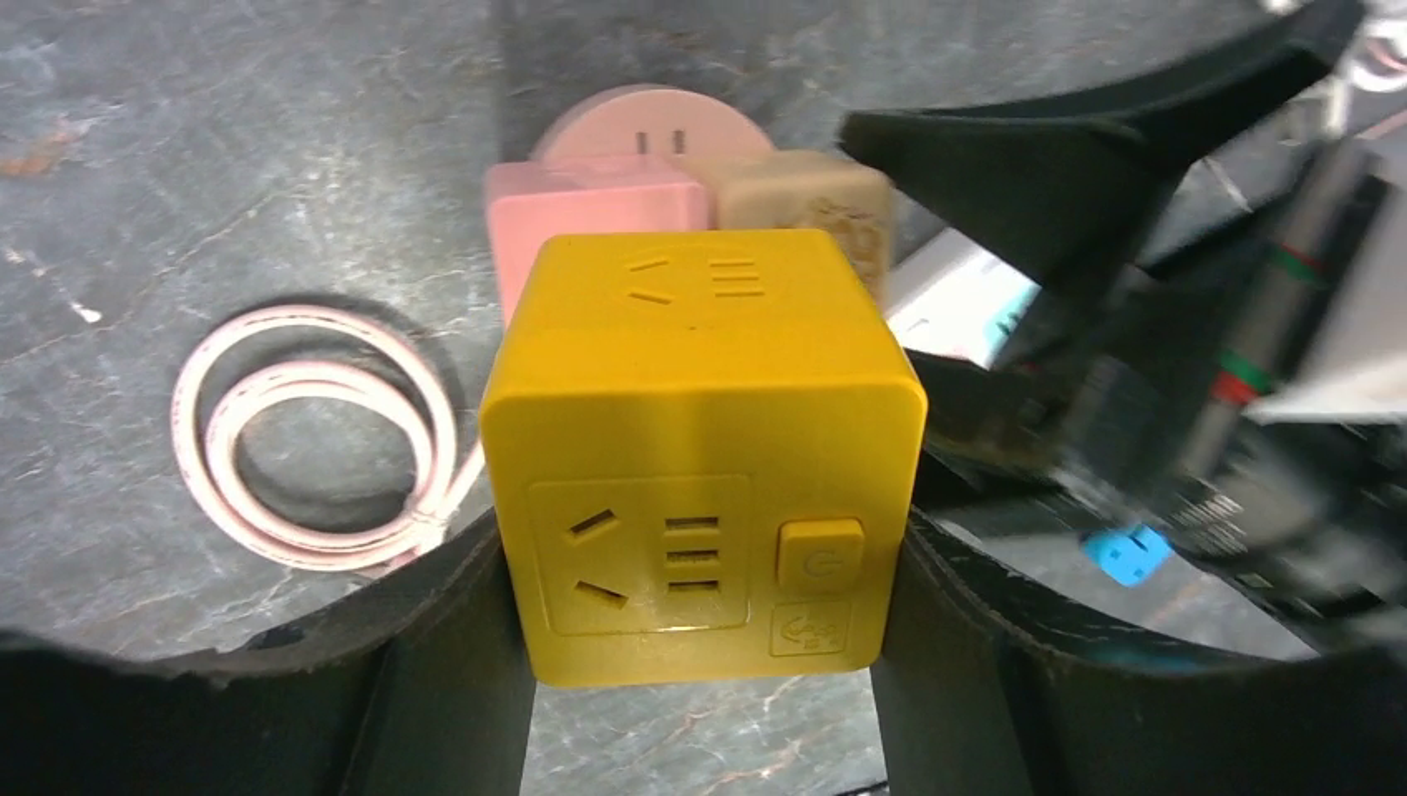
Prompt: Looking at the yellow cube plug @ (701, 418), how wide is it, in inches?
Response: About 2.3 inches across.

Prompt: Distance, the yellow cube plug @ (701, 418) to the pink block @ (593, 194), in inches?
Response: About 4.4 inches, straight-line.

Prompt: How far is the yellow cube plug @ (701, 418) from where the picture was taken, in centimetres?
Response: Around 9.4 centimetres.

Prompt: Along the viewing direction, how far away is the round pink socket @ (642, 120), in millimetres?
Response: The depth is 238 millimetres.

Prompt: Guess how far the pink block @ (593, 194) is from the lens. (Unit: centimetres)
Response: Roughly 18.6 centimetres.

